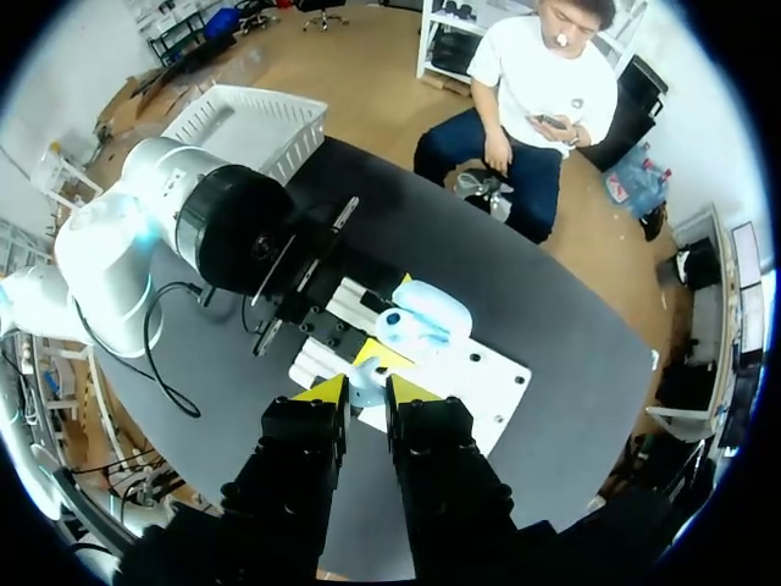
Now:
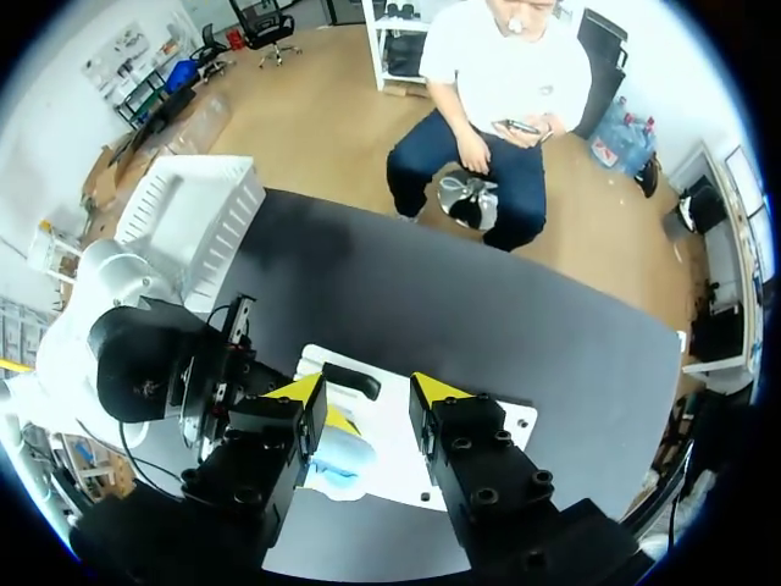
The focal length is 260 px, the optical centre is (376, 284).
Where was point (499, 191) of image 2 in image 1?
[514, 194]
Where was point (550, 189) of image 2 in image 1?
[559, 207]
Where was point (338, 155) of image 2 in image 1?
[367, 129]
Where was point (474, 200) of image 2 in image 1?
[486, 199]
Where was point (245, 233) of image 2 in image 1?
[298, 170]
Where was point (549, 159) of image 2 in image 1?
[565, 179]
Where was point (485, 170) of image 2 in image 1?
[504, 171]
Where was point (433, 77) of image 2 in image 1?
[478, 78]
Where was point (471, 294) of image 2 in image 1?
[492, 262]
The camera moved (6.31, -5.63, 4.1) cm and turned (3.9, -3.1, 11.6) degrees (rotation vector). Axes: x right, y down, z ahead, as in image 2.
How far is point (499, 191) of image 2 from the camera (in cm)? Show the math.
Match in image 1: (514, 194)
Lens distortion: too large to triangulate
Estimated depth: about 67.3 cm
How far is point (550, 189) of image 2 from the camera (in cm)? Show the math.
Match in image 1: (559, 207)
Lens distortion: too large to triangulate
Estimated depth: about 112.6 cm
